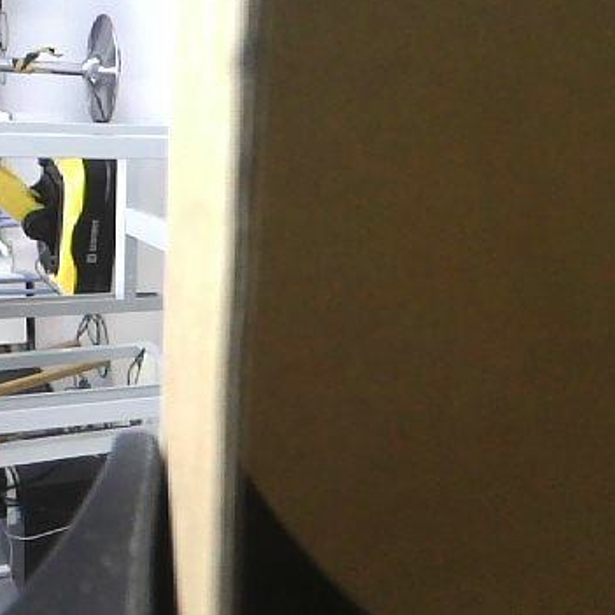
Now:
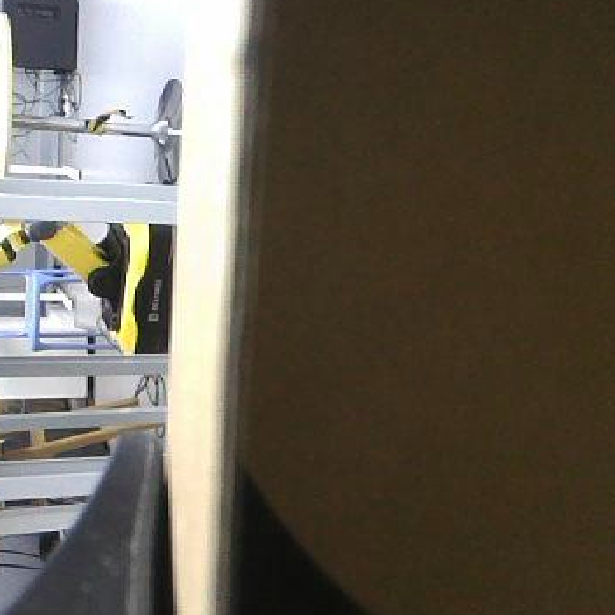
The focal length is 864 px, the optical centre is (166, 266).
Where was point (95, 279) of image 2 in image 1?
[31, 222]
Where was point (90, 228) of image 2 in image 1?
[22, 168]
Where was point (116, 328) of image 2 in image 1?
[54, 270]
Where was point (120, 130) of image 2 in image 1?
[49, 69]
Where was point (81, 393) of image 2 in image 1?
[22, 336]
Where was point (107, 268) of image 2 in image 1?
[43, 211]
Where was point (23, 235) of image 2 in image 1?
out of view
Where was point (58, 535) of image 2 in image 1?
[4, 473]
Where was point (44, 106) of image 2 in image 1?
out of view
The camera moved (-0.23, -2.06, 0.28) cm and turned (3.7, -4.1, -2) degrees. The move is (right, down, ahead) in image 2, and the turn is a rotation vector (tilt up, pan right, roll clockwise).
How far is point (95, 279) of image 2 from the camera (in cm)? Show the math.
Match in image 1: (31, 222)
Lens distortion: small
Without the rotation = (31, 222) rotated by (-3.7, 4.1, 2) degrees = (95, 274)
Parallax in y = 274 − 279 = -5 px, too small to triangulate
Depth ≈ 348.7 cm
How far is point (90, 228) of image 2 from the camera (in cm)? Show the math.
Match in image 1: (22, 168)
Lens distortion: small
Without the rotation = (22, 168) rotated by (-3.7, 4.1, 2) degrees = (88, 221)
Parallax in y = 221 − 228 = -7 px, too small to triangulate
Depth ≈ 364.3 cm
